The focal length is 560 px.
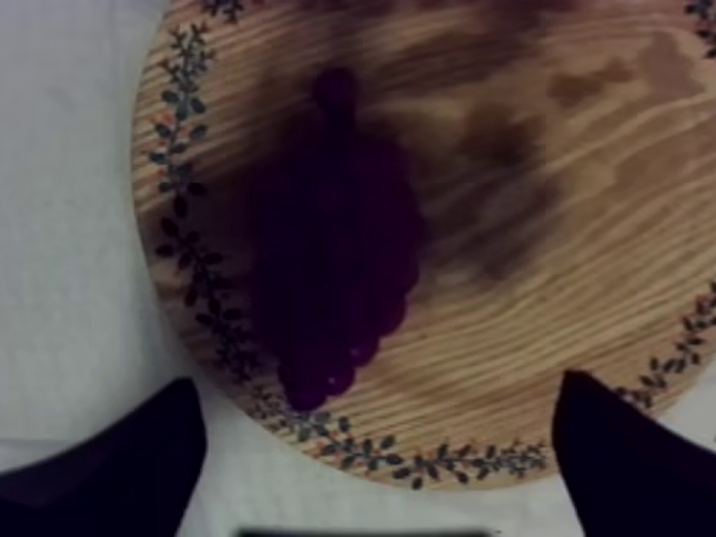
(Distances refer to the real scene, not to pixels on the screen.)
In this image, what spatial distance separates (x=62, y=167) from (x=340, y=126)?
12.1 cm

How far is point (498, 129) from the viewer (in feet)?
0.72

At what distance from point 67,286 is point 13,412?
83 millimetres

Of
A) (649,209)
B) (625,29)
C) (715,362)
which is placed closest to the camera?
(625,29)

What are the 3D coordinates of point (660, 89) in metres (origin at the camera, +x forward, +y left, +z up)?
(0.214, -0.135, 0.082)

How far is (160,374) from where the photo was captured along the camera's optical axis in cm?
23.8

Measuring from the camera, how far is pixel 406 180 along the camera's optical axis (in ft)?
0.68

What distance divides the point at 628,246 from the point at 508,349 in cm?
7.3

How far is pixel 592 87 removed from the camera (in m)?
0.21

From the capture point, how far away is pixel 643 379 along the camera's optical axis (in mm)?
242

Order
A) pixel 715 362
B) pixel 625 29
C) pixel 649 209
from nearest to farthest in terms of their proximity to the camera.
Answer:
pixel 625 29 → pixel 649 209 → pixel 715 362

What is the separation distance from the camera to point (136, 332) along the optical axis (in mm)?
232

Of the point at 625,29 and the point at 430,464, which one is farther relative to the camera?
the point at 430,464

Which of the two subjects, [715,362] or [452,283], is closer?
[452,283]

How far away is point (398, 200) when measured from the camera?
20.6 cm

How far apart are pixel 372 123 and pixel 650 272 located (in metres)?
0.15

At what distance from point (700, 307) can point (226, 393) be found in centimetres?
22.8

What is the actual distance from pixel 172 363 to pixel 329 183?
0.11m

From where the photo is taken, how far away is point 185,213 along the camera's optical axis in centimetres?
21.6

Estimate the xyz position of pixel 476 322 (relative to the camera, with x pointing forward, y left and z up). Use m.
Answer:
(0.237, -0.051, -0.023)

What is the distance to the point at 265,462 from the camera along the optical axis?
0.828 ft

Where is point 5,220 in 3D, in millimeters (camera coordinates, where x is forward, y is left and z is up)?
(216, 162, 22)
